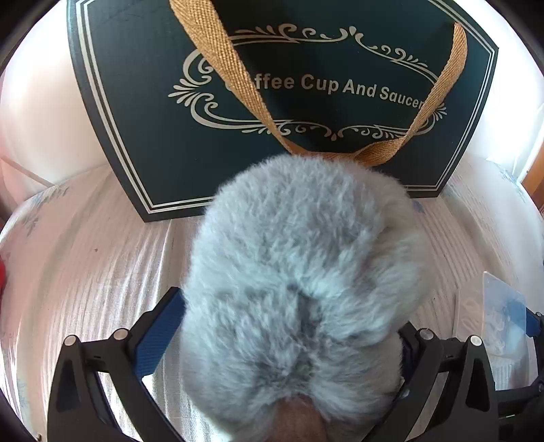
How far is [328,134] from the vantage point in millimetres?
103

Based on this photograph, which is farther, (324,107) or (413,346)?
(324,107)

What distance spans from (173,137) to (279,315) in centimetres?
9.8

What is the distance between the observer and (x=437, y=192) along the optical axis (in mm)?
157

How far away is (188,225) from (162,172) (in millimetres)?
44

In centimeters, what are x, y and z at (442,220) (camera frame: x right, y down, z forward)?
(15.8, -0.9, 14.6)

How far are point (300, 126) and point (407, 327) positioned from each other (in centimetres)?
11.0

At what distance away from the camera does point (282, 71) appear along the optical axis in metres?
0.073

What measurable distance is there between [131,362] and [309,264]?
74 millimetres

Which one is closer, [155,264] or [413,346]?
[413,346]

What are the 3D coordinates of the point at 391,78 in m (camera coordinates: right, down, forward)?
(0.062, -0.078, 0.073)

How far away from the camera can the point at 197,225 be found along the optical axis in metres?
0.141

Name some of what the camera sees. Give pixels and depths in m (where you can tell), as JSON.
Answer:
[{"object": "grey plush toy", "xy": [299, 278], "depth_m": 0.049}, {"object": "dark gift box", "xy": [142, 129], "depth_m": 0.085}, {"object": "pale striped sheet", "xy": [88, 265]}]

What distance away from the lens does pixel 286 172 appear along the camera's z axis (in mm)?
60

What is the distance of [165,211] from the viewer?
0.136 m

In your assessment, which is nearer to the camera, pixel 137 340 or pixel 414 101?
pixel 137 340

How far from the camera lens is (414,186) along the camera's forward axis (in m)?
0.146

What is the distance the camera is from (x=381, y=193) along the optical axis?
62 mm
